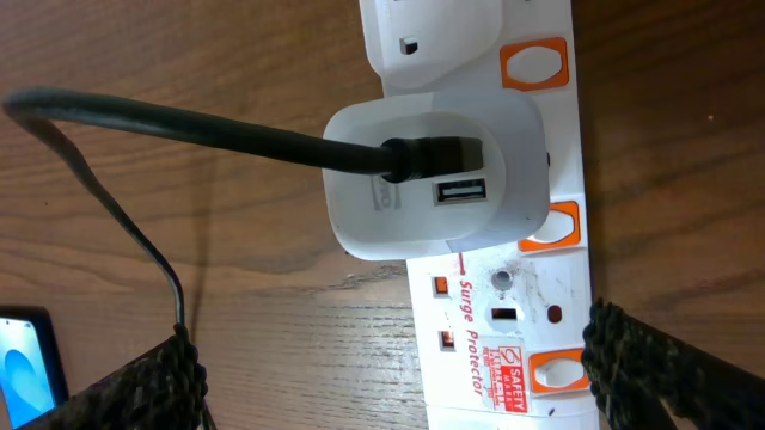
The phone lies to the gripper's left.
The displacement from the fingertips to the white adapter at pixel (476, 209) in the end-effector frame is 2.6 cm to the right, 2.9 cm up and 2.3 cm forward.
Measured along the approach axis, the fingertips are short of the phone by 14.2 cm.
